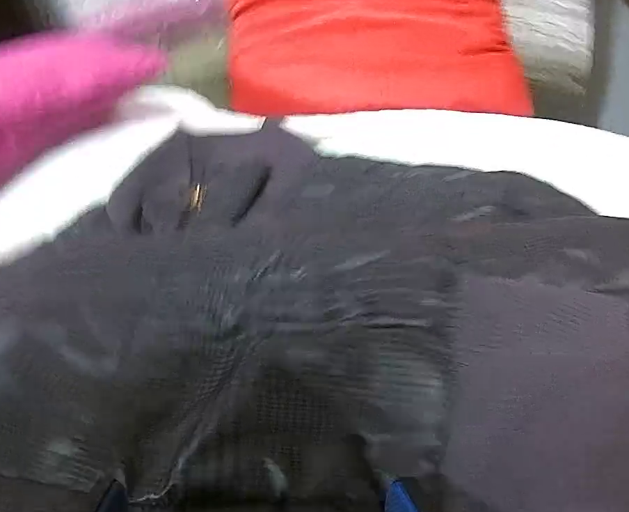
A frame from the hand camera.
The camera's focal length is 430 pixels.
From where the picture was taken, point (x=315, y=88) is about 49.2 cm away.
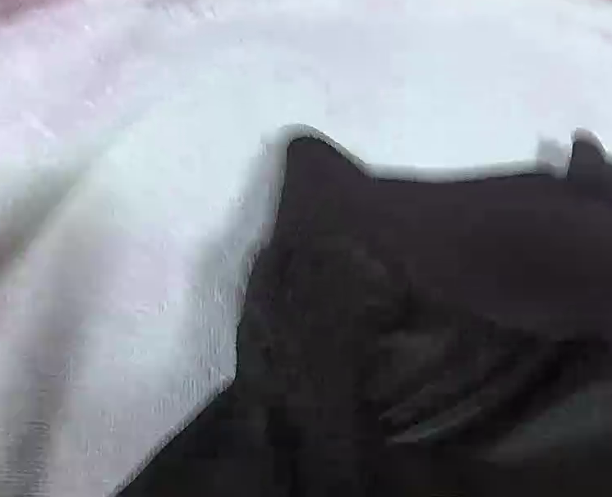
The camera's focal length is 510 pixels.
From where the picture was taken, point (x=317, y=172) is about 20.3 cm away.
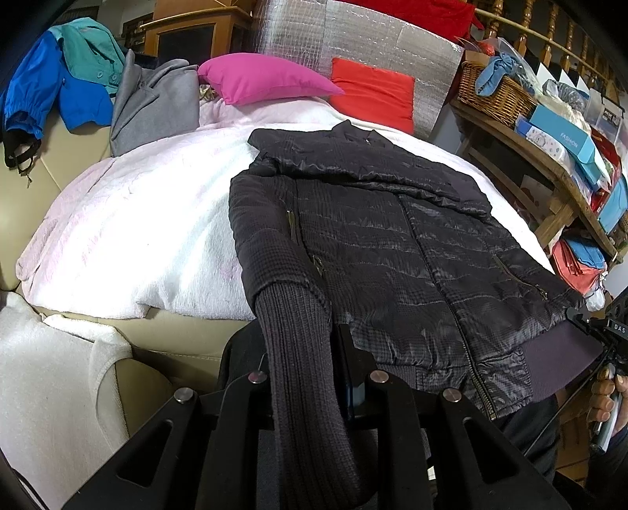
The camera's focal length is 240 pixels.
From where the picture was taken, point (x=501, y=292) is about 24.3 cm away.
